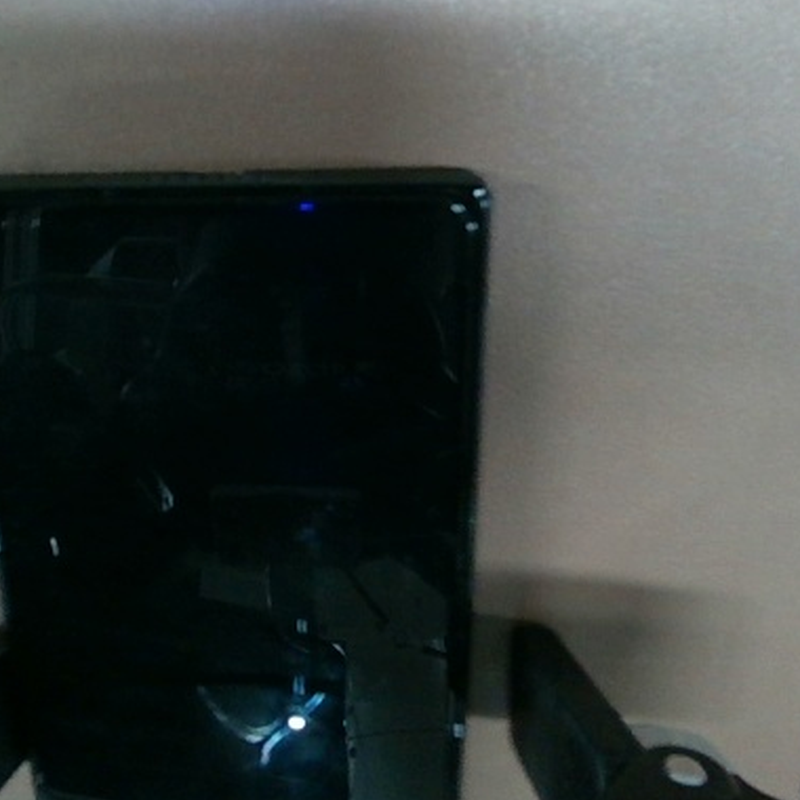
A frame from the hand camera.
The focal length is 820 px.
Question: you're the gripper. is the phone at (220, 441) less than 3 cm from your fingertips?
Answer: No.

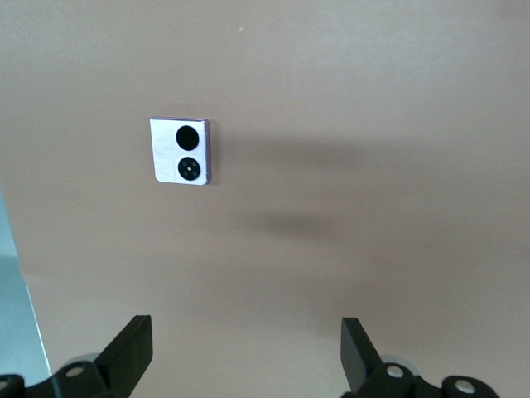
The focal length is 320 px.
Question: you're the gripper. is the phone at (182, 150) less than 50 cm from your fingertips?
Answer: Yes.

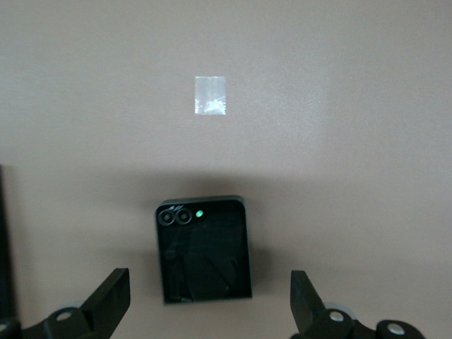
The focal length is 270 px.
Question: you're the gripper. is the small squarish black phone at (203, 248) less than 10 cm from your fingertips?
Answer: Yes.

